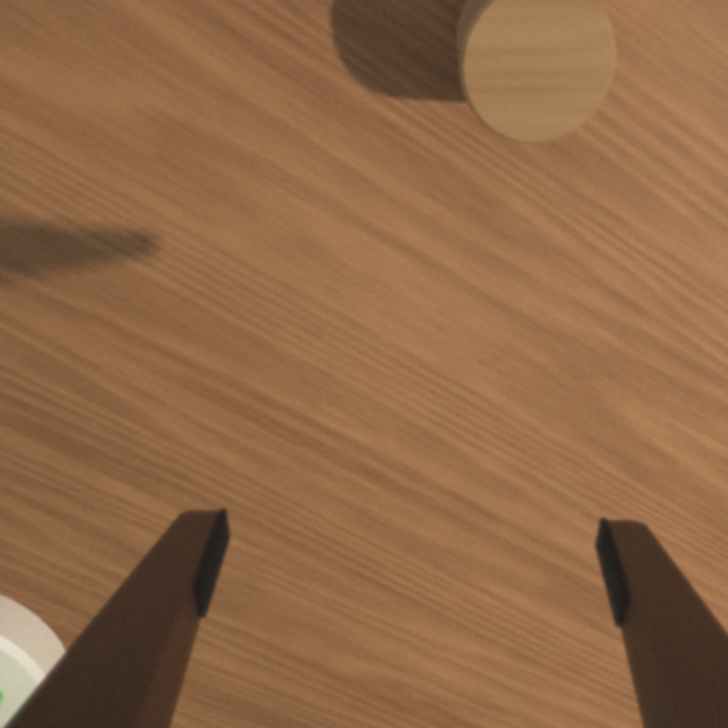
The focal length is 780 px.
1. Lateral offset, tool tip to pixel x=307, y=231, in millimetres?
Something like 35 millimetres left.
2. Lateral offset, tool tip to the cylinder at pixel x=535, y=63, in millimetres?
Something like 26 millimetres right.
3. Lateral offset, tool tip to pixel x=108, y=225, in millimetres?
Something like 96 millimetres left.
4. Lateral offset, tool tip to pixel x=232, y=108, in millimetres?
Something like 53 millimetres left.
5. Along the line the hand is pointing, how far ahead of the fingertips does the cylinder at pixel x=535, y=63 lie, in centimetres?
9.1 centimetres along the approach axis.
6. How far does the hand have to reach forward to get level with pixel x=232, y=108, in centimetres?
Still 13.6 centimetres.
